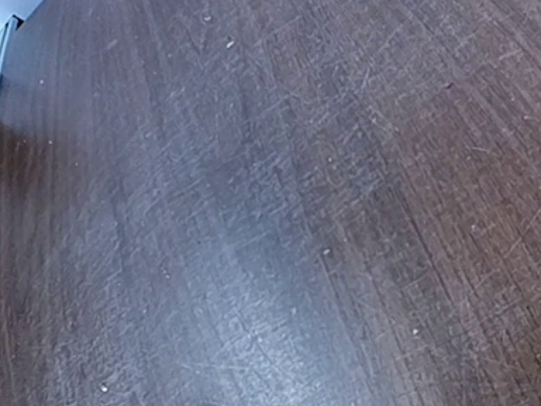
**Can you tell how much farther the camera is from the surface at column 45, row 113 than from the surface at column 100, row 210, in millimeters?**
106 mm

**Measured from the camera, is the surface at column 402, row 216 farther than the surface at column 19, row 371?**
no

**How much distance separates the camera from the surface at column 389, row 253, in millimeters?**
165 mm

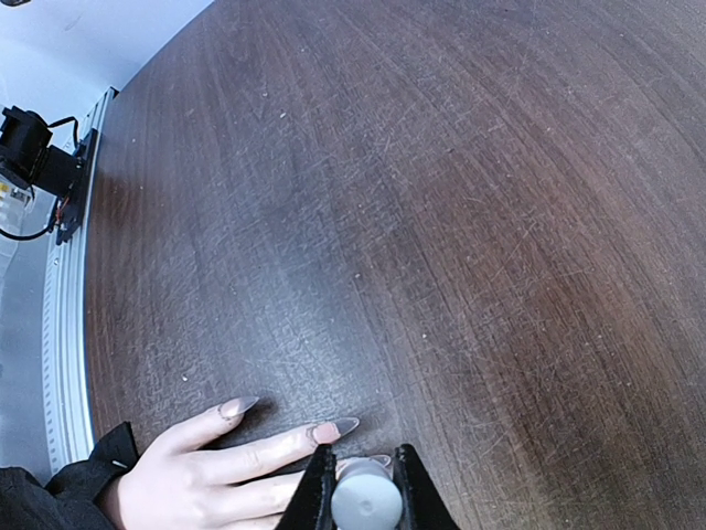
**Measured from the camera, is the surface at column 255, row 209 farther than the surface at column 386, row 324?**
yes

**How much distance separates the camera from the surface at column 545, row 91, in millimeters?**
172 mm

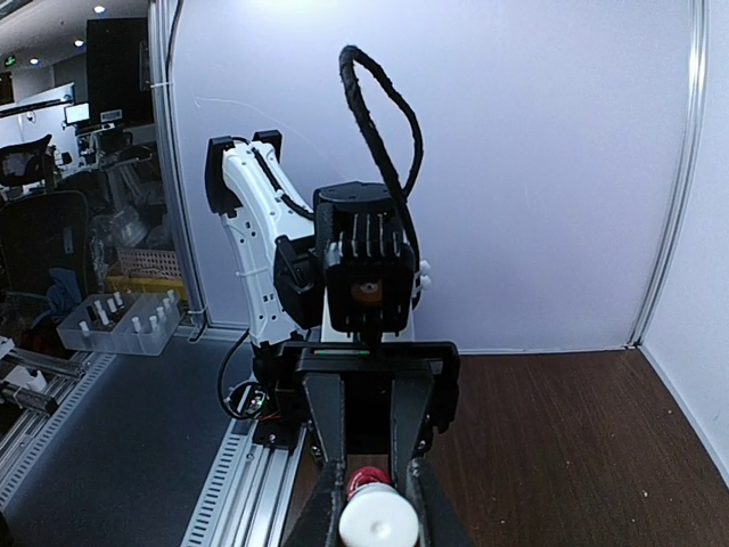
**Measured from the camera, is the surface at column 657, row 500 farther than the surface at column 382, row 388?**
yes

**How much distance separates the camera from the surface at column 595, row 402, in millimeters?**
595 mm

